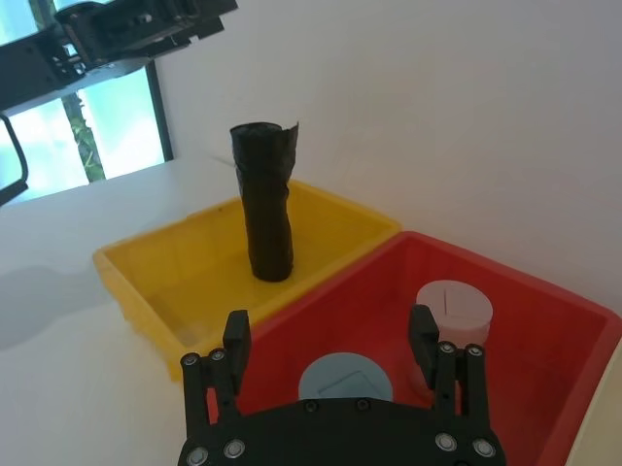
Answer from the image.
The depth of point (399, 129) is 0.418 m.
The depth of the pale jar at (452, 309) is 0.256 m.
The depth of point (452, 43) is 0.344 m.
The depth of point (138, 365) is 0.323 m.
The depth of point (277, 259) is 0.398 m.
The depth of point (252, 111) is 0.596 m.
